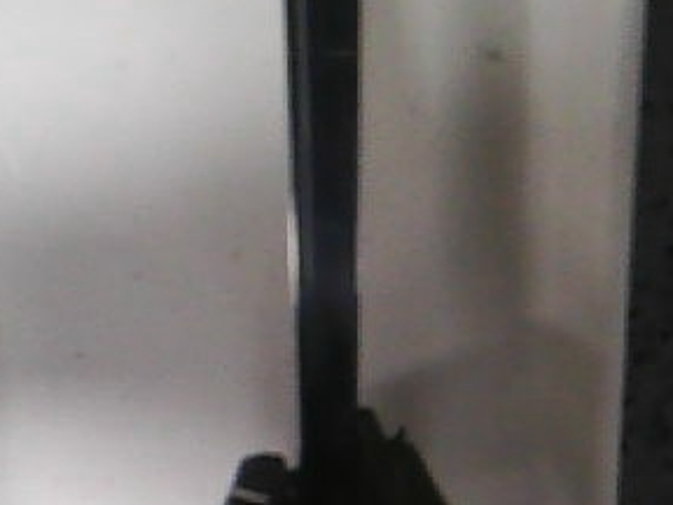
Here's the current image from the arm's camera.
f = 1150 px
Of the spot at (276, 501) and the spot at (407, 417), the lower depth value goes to the spot at (276, 501).
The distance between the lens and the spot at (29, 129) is 120 mm.
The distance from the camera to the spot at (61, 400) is 130 mm.
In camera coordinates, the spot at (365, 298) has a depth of 125 mm.
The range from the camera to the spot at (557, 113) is 118 mm.
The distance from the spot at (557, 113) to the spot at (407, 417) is 38 mm.
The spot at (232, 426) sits 131 mm from the camera.
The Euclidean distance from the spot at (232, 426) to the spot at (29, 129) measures 40 mm.
